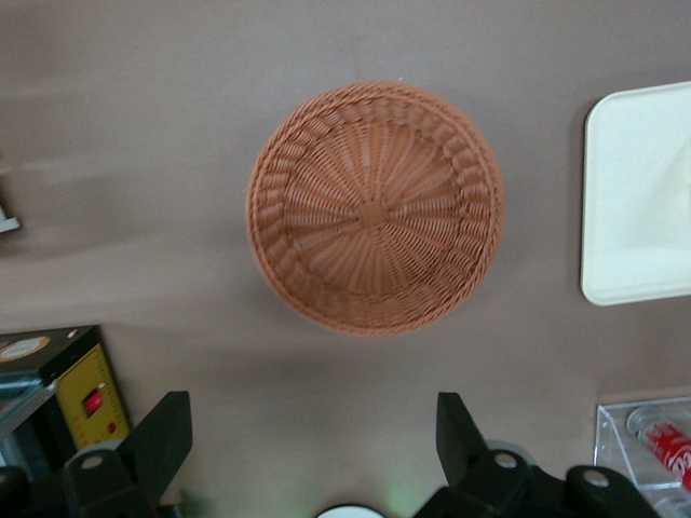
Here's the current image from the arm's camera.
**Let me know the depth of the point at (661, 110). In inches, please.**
19.1 in

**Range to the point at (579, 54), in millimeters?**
470 mm

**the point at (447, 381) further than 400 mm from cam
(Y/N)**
Y

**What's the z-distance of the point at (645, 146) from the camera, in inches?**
19.6 in

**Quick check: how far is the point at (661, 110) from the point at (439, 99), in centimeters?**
27.7 cm

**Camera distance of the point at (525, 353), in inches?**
23.2 in

